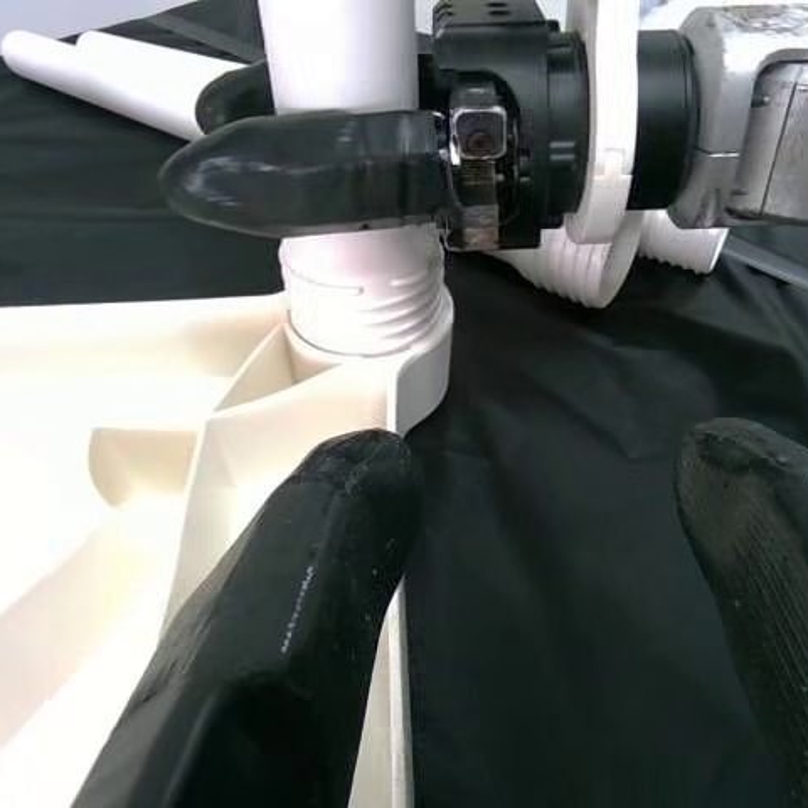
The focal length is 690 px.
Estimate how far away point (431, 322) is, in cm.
23.0
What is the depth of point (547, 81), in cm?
16.6
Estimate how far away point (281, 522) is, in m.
0.070
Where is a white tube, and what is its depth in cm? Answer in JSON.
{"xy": [145, 83], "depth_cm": 35.3}
